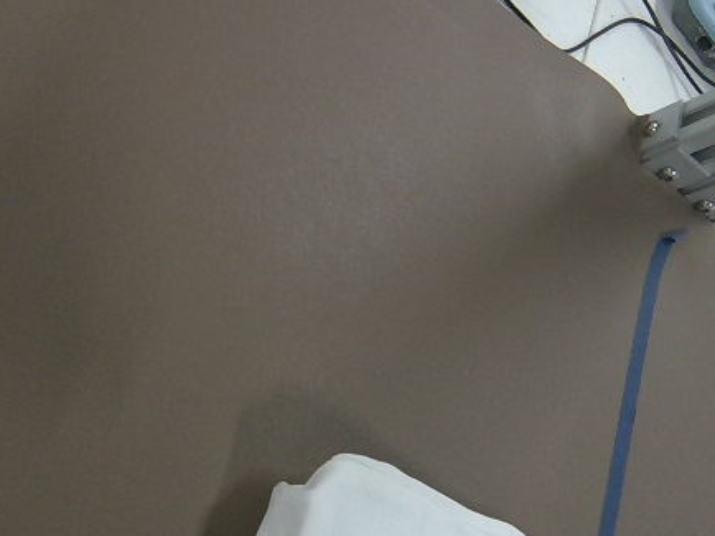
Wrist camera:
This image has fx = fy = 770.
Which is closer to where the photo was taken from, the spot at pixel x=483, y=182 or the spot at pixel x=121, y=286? spot at pixel x=121, y=286
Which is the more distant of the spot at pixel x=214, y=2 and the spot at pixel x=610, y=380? spot at pixel x=610, y=380
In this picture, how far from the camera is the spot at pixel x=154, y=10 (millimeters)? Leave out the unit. 286
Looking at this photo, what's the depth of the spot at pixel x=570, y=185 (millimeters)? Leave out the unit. 394
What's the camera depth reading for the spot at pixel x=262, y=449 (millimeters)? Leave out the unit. 266
